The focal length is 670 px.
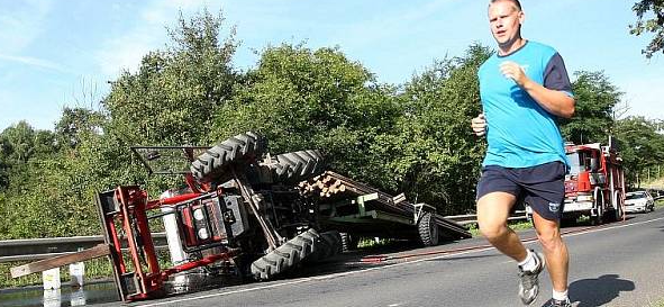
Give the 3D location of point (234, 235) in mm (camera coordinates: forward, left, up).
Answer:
(8763, 1286, -1081)

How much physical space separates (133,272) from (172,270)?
54 centimetres

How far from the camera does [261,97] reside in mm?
23391

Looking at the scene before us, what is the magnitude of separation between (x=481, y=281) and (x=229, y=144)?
3.64m

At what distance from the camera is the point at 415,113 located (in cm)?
3329

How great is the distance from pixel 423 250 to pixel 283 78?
1397 centimetres

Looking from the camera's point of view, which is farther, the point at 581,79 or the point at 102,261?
the point at 581,79

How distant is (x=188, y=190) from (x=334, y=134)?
13602 mm

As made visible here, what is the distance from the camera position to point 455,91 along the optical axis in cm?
3315

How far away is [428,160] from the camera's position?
89.4ft

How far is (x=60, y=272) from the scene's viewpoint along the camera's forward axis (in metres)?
11.4

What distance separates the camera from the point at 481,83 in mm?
4631

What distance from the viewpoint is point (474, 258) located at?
35.3ft

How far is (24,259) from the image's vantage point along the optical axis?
10605 millimetres

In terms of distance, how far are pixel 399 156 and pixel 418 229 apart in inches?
459

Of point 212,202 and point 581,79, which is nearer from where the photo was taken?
point 212,202

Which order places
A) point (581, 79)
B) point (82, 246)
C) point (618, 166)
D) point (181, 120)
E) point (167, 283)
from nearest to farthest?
point (167, 283) < point (82, 246) < point (618, 166) < point (181, 120) < point (581, 79)

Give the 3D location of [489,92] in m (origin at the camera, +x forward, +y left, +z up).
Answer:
(4.51, -1.07, 0.41)

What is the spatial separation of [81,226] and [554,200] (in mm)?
19979

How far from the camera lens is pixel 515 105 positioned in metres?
4.39

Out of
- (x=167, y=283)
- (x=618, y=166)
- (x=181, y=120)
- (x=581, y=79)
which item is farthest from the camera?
(x=581, y=79)

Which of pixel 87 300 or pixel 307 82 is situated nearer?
pixel 87 300

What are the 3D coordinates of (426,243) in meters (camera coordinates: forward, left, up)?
(15.35, -2.19, -2.09)
